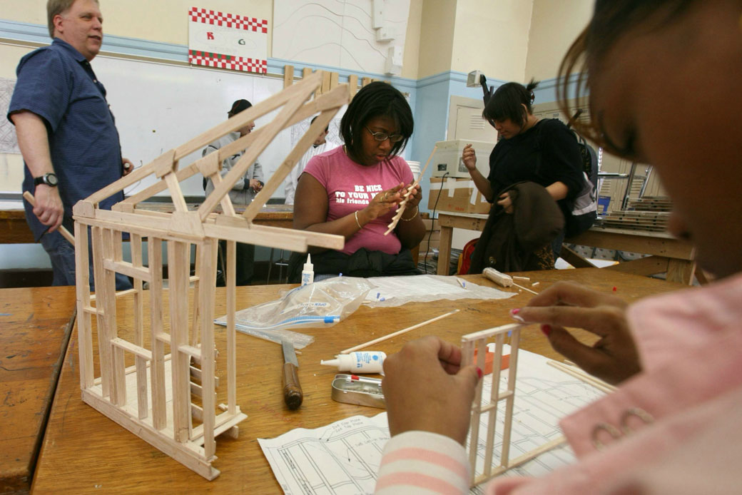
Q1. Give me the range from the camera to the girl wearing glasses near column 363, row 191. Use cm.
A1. Close to 169.2 cm.

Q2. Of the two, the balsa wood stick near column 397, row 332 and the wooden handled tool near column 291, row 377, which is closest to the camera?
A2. That's the wooden handled tool.

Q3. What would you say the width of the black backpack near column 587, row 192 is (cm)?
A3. 26.4 cm or so.

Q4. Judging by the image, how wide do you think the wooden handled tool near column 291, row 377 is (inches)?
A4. roughly 1.0 in

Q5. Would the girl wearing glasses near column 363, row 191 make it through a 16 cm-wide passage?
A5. No

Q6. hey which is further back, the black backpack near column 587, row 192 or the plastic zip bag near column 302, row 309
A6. The black backpack is more distant.

